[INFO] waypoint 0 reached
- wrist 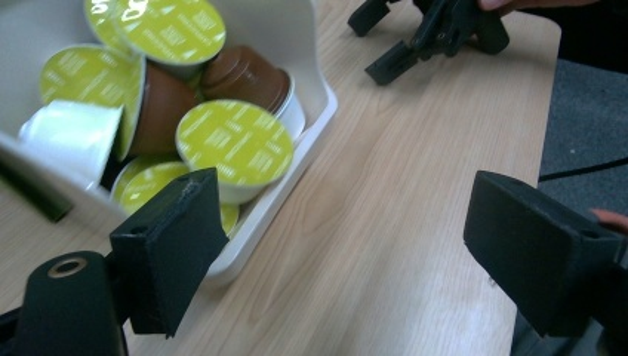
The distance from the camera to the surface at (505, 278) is 8.1 centimeters.
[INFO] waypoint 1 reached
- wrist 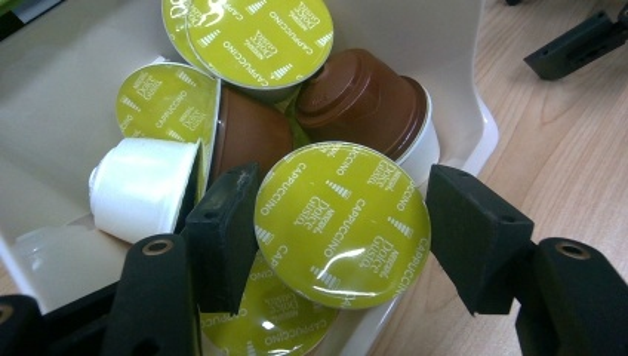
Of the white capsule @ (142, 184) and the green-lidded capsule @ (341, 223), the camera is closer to the green-lidded capsule.
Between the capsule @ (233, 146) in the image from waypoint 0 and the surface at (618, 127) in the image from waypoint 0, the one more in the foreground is the capsule @ (233, 146) in the image from waypoint 0.
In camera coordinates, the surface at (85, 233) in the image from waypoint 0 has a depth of 20.4 centimeters.
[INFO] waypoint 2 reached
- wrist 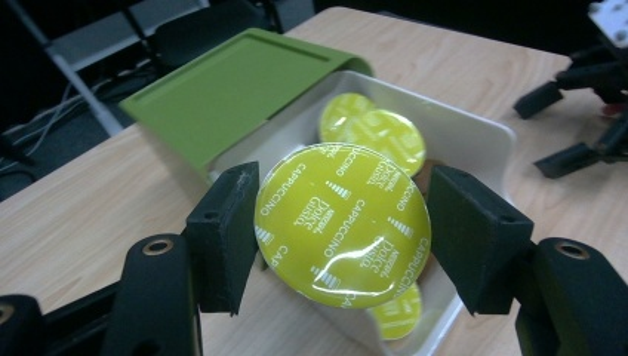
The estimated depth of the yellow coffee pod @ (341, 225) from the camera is 8.3 centimeters.
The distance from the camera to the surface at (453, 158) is 22.2 centimeters.
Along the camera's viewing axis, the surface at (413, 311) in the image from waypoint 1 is 14.9 centimeters out.
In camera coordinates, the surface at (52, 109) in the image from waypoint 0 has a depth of 14.9 centimeters.
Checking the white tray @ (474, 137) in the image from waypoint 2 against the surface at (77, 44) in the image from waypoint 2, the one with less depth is the white tray @ (474, 137) in the image from waypoint 2.
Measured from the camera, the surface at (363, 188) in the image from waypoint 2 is 8.9 centimeters away.
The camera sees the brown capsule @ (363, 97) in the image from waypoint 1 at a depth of 11.3 centimeters.
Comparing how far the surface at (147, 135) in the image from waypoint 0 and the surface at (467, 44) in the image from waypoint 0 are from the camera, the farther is the surface at (467, 44) in the image from waypoint 0.
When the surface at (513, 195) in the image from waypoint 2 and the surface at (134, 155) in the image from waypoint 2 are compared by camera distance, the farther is the surface at (134, 155) in the image from waypoint 2.
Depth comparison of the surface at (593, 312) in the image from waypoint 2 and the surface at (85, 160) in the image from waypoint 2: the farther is the surface at (85, 160) in the image from waypoint 2.
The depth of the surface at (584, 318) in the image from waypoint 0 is 6.8 centimeters.
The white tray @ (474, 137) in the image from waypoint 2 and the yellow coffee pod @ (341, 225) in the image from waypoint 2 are 15.7 centimeters apart.
